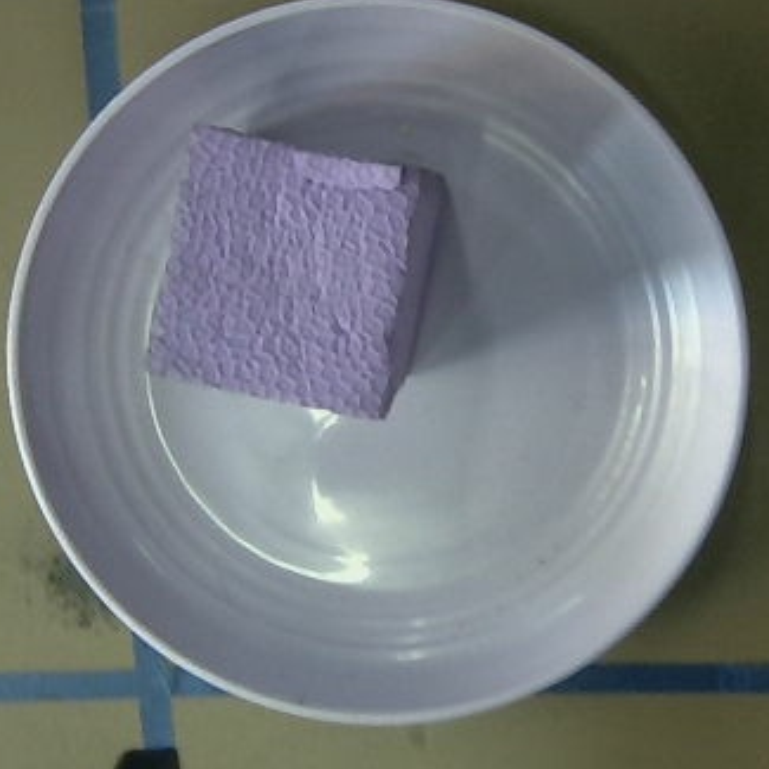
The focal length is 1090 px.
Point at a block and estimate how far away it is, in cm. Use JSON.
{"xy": [294, 268], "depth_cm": 25.7}
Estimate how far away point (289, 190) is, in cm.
25.6
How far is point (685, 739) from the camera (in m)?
0.33
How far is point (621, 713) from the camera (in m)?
0.33
